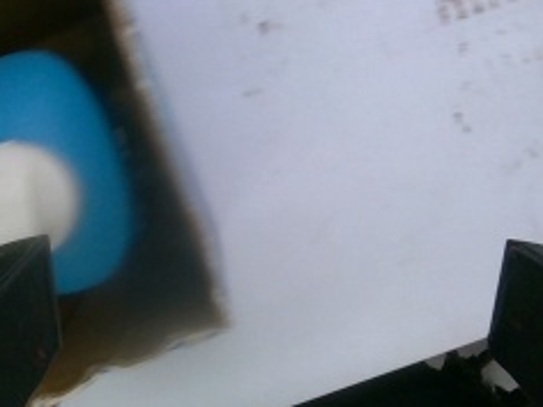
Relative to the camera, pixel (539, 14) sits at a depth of 14.4 inches.
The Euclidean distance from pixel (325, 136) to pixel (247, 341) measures 6.2 inches.
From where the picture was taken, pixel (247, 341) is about 14.4 inches away.
